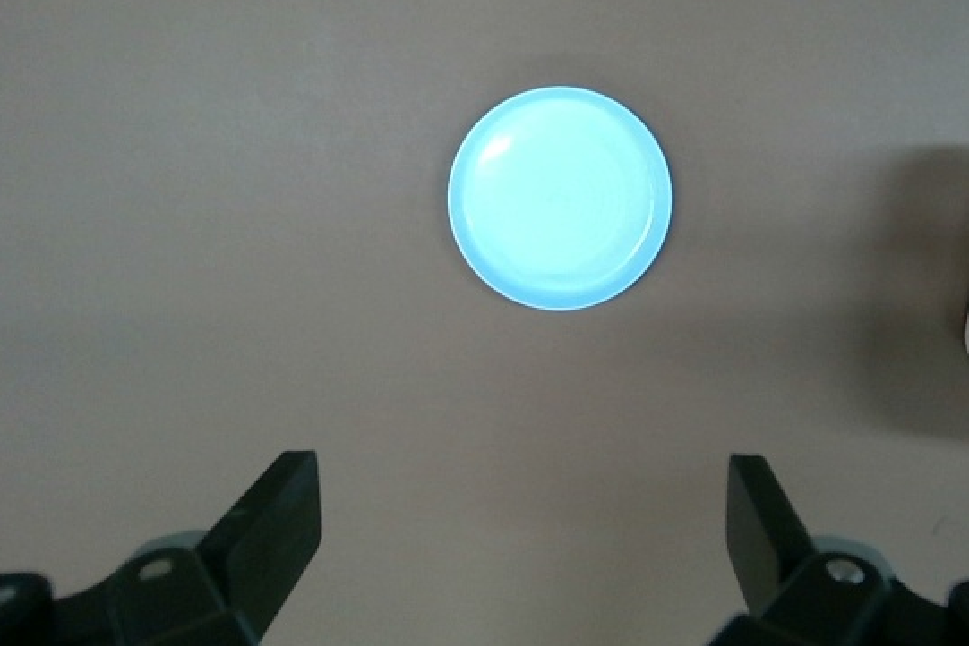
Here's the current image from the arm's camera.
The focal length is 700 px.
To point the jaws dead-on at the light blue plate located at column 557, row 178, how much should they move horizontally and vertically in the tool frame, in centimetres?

right by 0.2, up by 7.0

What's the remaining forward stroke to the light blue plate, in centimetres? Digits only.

43.3

